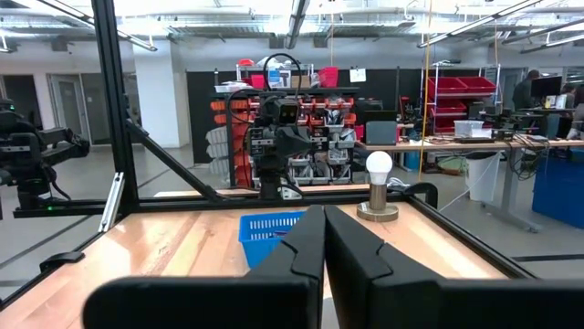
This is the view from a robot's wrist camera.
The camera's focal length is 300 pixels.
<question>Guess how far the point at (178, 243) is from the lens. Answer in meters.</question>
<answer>0.580 meters.</answer>
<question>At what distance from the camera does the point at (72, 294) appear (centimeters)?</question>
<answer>42.7 centimeters.</answer>
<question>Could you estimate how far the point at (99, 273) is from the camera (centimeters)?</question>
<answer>48.0 centimeters.</answer>
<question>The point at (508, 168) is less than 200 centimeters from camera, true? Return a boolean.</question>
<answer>False</answer>
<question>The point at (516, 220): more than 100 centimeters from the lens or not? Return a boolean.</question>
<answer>True</answer>
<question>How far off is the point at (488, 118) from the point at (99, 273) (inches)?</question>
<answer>128.5 inches.</answer>
